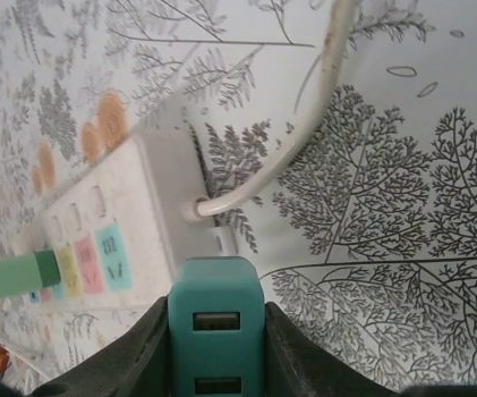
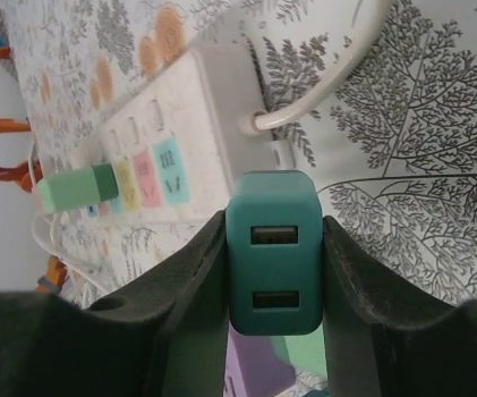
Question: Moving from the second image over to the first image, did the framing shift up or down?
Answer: Up

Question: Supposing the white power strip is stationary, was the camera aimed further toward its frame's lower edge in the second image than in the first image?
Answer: Yes

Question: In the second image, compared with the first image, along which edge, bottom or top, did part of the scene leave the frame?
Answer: Top

